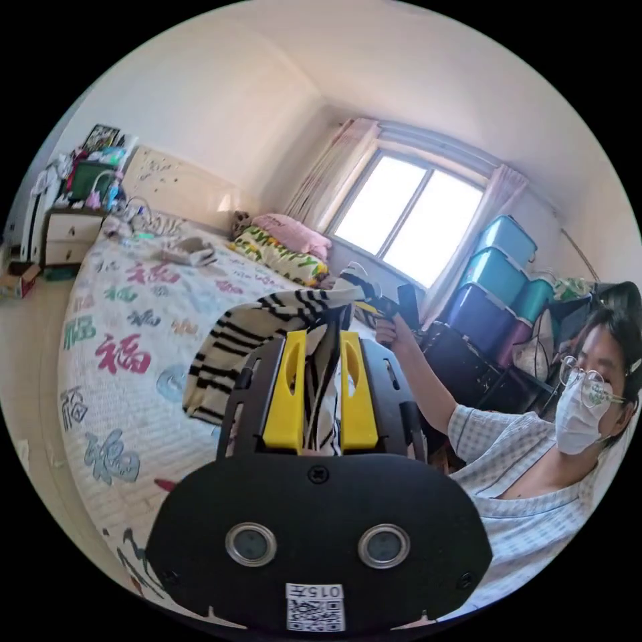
Input: How far is it from point (276, 382) over to point (203, 228) in meters? Digits only.
Output: 2.33
Input: how far away is point (301, 241) from the camera in this shot
In meters, please. Digits only.
Output: 1.72
Input: I need the actual distance from point (301, 241) to point (268, 245), not the on-screen one. In meters, please. Digits only.
Output: 0.33
Input: From the viewpoint of this shot, is point (268, 245) under 1 meter away?
Output: nope
